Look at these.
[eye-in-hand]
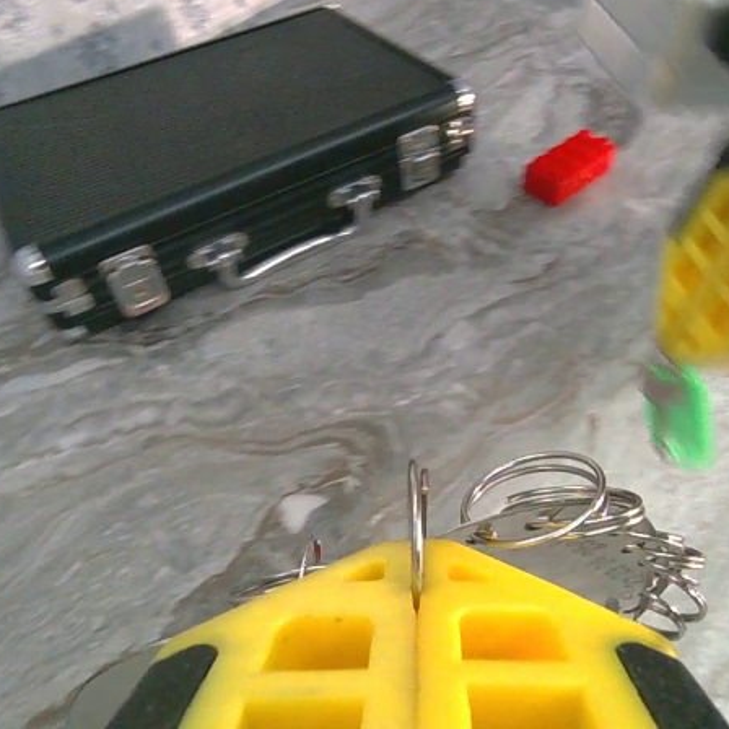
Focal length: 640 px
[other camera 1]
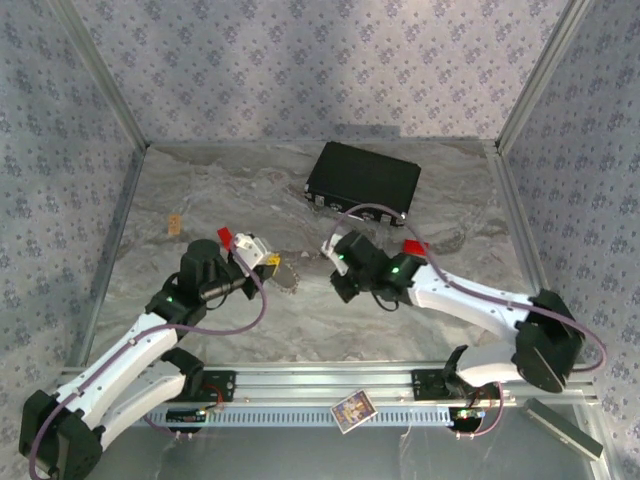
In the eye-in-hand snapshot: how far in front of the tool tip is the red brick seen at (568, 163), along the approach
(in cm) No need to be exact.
Close to 38 centimetres.

